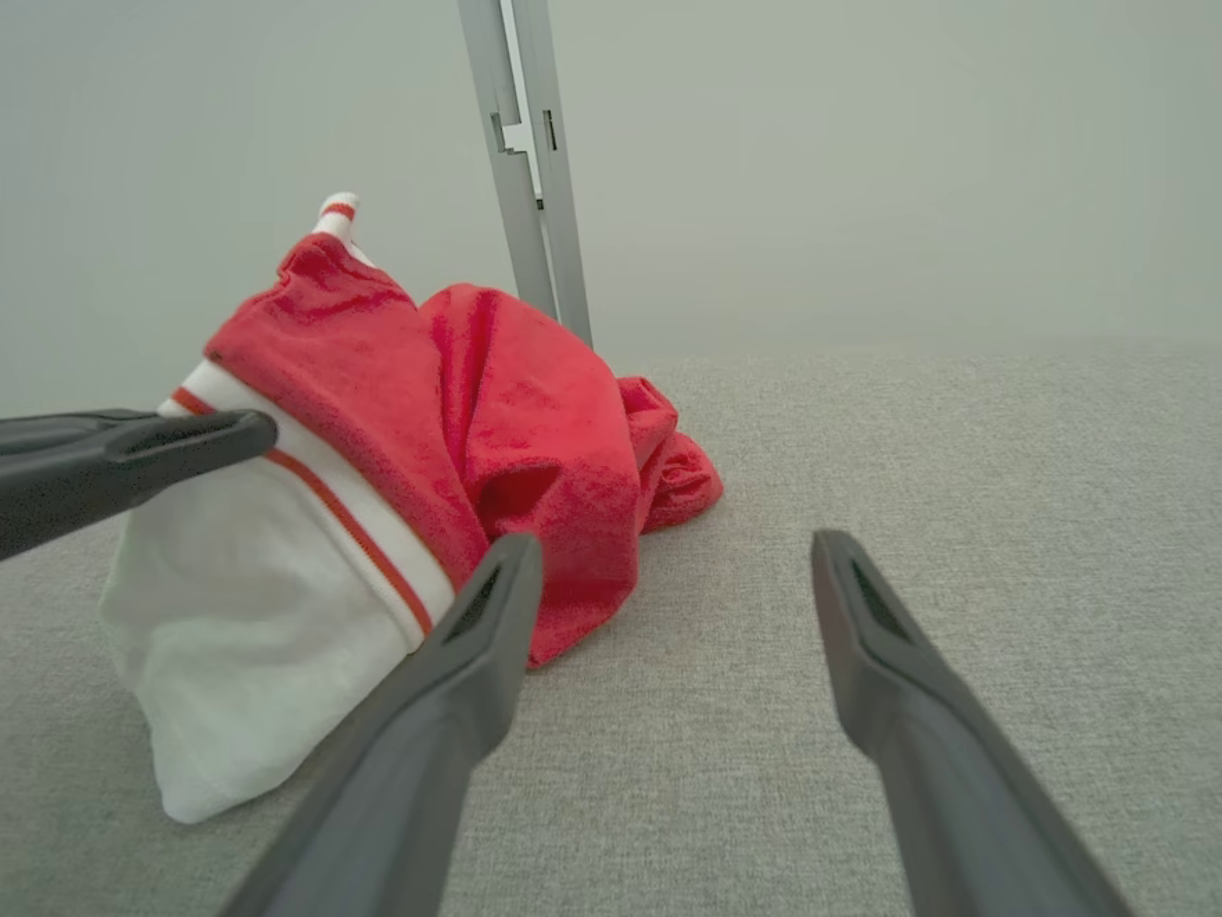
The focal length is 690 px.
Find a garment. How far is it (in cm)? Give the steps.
Position in the image: (468, 434)
Edge pixels: (158, 778), (549, 319)
Apparent size = sqrt((549 - 158)^2 + (778 - 319)^2) = 603 px
True size: about 18.9 cm
Distance from the camera = focal length * true size / apparent size = 690 * 18.9 / 603 = 21.6 cm
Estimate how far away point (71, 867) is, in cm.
19.6
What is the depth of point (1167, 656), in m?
0.22
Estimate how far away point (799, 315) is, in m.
0.76
